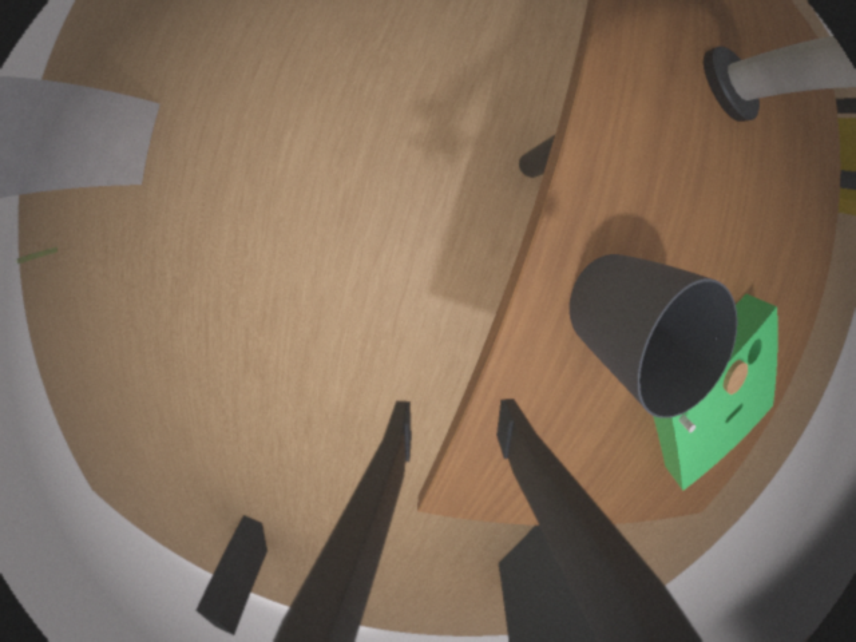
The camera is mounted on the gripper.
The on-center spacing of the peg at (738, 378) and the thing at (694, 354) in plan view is 16.8 cm.
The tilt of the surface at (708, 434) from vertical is 90 degrees.
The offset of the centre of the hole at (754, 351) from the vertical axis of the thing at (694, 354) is 19.3 cm.
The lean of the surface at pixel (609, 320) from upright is 1 degree.
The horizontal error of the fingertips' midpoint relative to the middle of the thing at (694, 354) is 14.8 cm.
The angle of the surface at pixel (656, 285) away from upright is 0 degrees.
